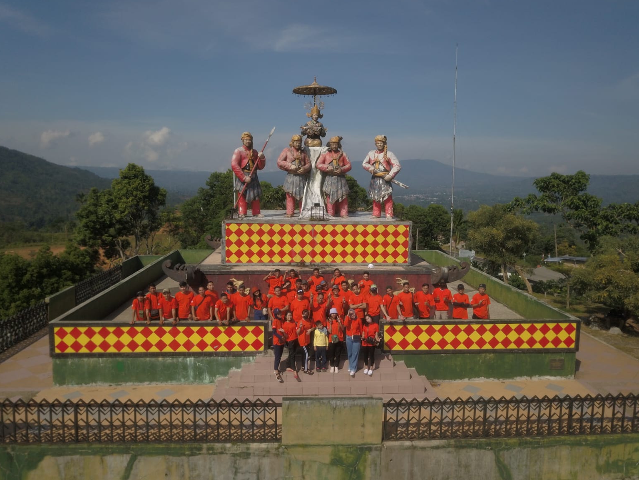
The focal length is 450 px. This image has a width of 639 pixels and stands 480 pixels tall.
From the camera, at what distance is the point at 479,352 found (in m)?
10.6

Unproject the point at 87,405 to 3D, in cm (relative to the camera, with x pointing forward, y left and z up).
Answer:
(726, 368, -262)

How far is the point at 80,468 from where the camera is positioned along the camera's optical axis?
7.28m

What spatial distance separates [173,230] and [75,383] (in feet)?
100

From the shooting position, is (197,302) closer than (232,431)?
No

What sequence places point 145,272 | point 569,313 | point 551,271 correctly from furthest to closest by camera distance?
1. point 551,271
2. point 569,313
3. point 145,272

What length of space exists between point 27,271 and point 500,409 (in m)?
21.7

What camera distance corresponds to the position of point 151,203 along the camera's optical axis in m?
31.7

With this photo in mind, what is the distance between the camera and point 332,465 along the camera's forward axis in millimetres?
7434

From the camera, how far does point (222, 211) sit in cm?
4196

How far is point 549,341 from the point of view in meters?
10.7

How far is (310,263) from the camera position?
14.5 m

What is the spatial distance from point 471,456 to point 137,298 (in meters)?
7.48

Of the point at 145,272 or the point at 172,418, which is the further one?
the point at 145,272

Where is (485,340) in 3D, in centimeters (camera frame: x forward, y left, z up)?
(1057, -388, -234)

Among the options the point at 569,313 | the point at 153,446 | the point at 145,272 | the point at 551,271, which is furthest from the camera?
the point at 551,271

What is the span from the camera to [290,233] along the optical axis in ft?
47.0

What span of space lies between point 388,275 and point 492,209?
20.1 meters

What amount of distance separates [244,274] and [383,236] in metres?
4.56

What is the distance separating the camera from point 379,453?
7406 mm

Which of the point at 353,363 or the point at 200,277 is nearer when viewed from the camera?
the point at 353,363

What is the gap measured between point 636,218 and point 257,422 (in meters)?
33.5

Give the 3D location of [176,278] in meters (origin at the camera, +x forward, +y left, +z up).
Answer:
(13.23, 4.14, -1.13)
